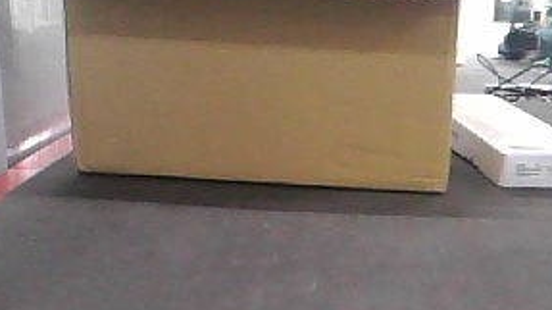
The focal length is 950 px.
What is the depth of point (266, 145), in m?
1.15
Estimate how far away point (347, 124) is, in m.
1.14
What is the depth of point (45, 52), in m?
1.39
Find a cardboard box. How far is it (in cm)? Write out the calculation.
Pixel: (208, 74)
Endpoints: (68, 65), (450, 88)
Size in pixels = sqrt((450 - 68)^2 + (88 - 65)^2) = 383 px
Real size: about 44.4 cm
Depth = focal length * real size / size in pixels = 950 * 44.4 / 383 = 110.1 cm
